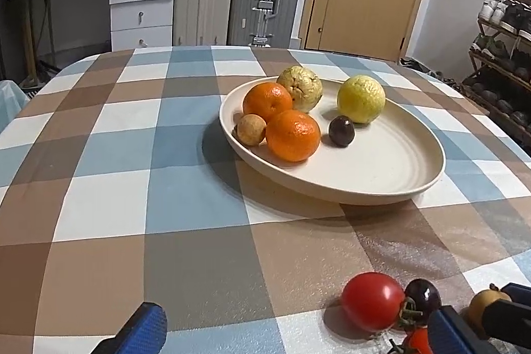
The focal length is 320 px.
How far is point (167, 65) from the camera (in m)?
0.38
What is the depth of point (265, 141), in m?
0.25
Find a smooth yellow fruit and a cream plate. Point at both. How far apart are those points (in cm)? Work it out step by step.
Smooth yellow fruit: pixel (360, 100), depth ~ 28.2 cm
Cream plate: pixel (394, 158), depth ~ 27.5 cm
Gap across the image ~ 6.4 cm
Depth gap = 28.2 - 27.5 = 0.7 cm
Distance = sqrt(gap across the image**2 + depth gap**2) = sqrt(6.4**2 + 0.7**2) = 6.4 cm
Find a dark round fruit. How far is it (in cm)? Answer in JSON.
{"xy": [343, 133], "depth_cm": 26.1}
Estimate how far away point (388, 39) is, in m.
2.23
